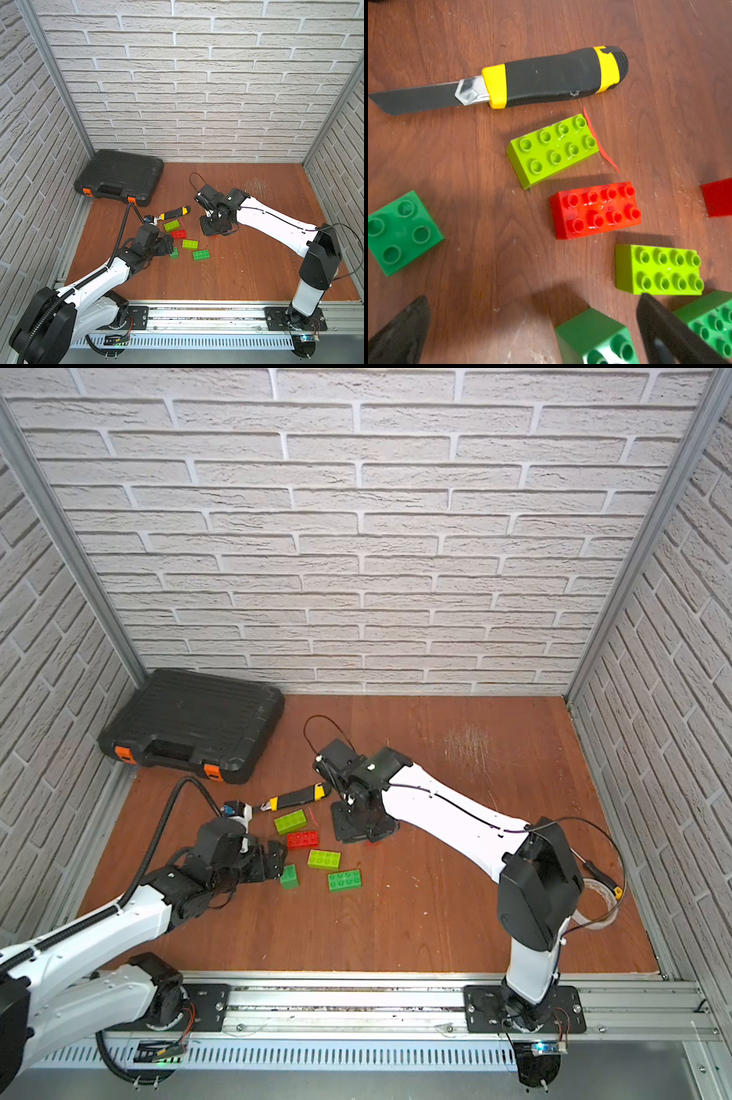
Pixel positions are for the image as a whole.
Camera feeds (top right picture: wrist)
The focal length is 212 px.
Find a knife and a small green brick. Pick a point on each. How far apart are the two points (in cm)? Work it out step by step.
Knife: at (531, 77), depth ≈ 16.4 cm
Small green brick: at (597, 338), depth ≈ 11.8 cm
Offset in the image plane ≈ 16.2 cm
Depth offset = 16.4 - 11.8 = 4.6 cm
Distance = √(offset in the image plane² + depth offset²) = √(16.2² + 4.6²) = 16.8 cm
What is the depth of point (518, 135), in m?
0.17
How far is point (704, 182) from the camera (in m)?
0.21
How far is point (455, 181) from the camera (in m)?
0.15
